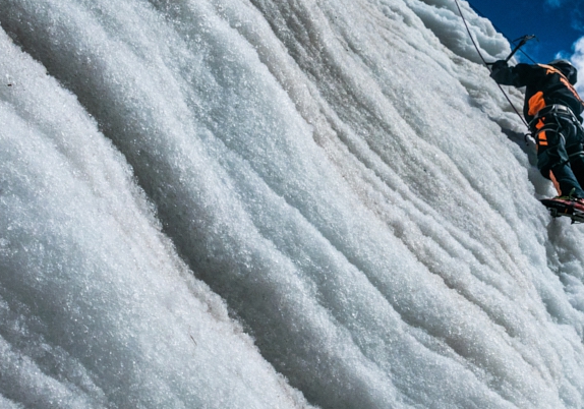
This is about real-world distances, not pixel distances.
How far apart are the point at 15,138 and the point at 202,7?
1.46m

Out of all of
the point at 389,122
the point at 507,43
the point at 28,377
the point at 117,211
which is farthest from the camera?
the point at 507,43

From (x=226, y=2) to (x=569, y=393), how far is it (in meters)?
3.20

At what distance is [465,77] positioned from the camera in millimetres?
7122

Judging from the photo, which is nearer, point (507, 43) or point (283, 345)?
point (283, 345)

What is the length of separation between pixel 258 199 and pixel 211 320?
2.16ft

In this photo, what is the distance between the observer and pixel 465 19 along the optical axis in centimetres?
861

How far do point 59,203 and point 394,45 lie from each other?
5.47 metres

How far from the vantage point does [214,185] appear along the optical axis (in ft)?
8.31

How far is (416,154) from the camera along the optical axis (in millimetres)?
4174

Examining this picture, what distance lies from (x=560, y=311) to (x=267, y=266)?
2924 mm

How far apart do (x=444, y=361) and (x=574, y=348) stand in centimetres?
192

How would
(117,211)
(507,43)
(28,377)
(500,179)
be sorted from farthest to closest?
(507,43)
(500,179)
(117,211)
(28,377)

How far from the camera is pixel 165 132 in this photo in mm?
2474

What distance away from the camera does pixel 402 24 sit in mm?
7654

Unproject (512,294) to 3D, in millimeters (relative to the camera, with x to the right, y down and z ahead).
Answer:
(1484, 606, 3740)

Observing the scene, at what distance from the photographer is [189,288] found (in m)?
2.29

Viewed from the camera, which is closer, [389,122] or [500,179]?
[389,122]

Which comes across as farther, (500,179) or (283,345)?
(500,179)

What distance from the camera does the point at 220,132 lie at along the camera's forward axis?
2775 millimetres

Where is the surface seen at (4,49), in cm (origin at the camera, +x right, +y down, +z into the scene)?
(-101, -55, 215)

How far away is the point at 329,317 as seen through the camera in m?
2.55

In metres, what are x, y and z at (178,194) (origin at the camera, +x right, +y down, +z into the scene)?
(-0.46, -0.04, 2.42)
